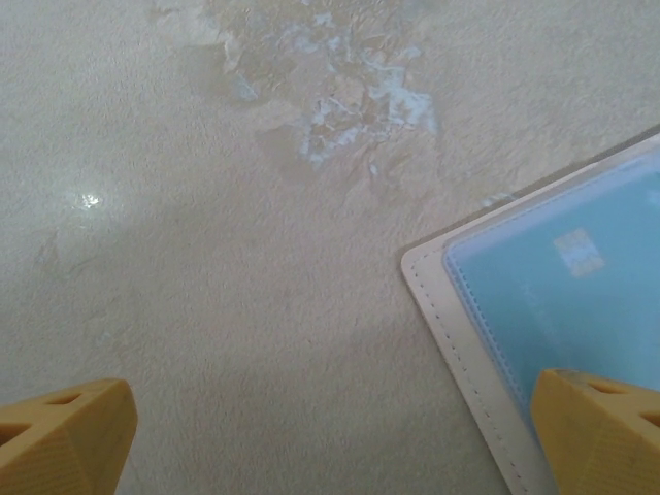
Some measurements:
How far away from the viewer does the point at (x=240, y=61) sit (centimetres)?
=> approximately 13.3 centimetres
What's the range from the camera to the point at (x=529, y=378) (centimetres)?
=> approximately 9.9 centimetres
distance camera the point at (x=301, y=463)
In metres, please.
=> approximately 0.106 metres
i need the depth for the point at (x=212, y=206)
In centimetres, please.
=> approximately 12.4 centimetres
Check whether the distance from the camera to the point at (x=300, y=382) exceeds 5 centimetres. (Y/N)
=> Y
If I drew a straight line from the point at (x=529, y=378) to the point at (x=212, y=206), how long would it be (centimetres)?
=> approximately 10.0 centimetres
